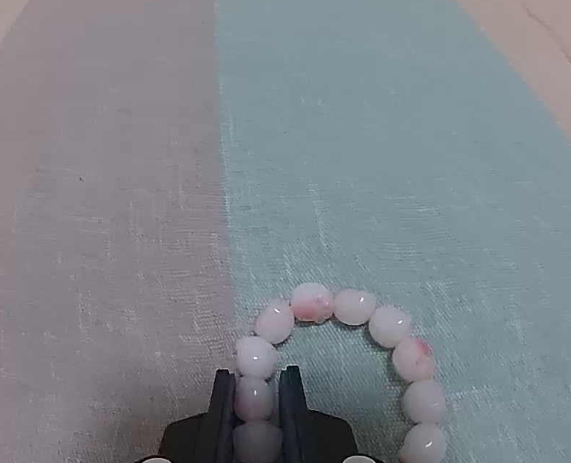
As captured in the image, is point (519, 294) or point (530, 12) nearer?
point (519, 294)

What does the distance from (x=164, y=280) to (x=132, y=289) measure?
0.034 feet

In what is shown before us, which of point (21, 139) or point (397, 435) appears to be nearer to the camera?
point (397, 435)

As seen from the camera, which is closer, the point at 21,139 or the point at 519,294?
the point at 519,294

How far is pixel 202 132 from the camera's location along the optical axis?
16.6 centimetres

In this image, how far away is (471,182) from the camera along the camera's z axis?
0.151m

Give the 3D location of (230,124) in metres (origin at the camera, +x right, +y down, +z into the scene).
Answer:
(-0.021, -0.041, 0.168)

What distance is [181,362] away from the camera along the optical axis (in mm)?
116

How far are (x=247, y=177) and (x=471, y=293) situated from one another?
3.27 inches

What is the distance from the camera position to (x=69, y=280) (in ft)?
0.429

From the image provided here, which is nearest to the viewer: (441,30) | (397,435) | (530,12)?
(397,435)

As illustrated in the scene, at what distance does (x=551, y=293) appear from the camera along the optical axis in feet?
0.412

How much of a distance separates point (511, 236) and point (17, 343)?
16.4cm

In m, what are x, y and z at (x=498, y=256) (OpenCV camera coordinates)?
(0.069, 0.006, 0.133)

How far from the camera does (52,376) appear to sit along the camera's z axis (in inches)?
4.43

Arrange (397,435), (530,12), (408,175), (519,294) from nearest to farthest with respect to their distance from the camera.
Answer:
(397,435) → (519,294) → (408,175) → (530,12)

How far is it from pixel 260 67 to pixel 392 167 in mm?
78

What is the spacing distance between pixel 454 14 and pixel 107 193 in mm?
210

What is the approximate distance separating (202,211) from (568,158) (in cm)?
14.9

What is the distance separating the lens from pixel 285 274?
131mm

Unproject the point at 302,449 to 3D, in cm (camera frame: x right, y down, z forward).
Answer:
(0.4, 4.3, 8.2)

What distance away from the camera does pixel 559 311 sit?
12.2 cm

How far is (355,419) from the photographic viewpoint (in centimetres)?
10.6
